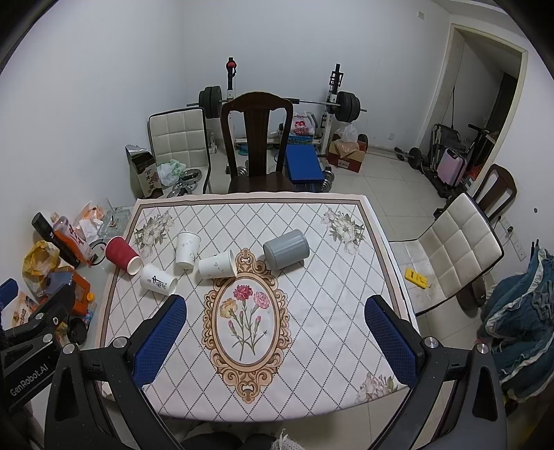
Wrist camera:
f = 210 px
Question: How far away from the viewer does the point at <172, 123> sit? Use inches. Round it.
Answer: 45 in

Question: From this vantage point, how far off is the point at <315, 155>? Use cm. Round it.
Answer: 184 cm

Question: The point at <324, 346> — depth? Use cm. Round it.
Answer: 45 cm

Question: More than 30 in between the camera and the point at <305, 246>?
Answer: no

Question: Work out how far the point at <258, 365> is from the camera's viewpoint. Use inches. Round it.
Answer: 17 in

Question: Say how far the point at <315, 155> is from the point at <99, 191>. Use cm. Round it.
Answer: 171 cm

